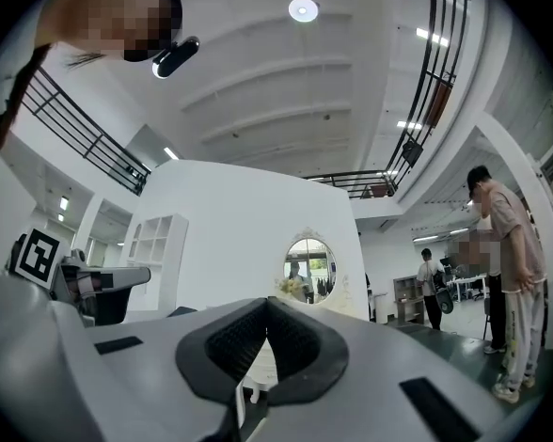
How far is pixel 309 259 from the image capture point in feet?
3.873

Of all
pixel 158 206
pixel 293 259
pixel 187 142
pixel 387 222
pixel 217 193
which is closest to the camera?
pixel 293 259

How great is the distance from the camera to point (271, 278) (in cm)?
117.4

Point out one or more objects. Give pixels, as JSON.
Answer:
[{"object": "oval mirror", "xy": [309, 267]}]

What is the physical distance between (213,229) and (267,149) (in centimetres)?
482.3

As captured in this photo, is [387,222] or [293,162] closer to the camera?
[387,222]

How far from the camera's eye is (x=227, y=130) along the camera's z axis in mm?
4375

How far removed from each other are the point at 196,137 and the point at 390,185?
6325 millimetres

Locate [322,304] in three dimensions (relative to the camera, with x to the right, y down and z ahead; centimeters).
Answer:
(37.0, 64.9, 99.4)

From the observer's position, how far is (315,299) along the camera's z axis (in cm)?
103.2

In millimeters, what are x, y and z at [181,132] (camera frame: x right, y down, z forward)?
(-3093, -3024, 3675)

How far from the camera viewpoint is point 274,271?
119.7cm

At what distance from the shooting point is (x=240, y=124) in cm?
427.6

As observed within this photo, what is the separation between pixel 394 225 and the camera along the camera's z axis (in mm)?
3546

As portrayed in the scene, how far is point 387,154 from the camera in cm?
481.1

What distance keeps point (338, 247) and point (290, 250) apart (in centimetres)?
42.0

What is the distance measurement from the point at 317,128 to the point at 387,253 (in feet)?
15.153

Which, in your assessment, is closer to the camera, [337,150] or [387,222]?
[387,222]
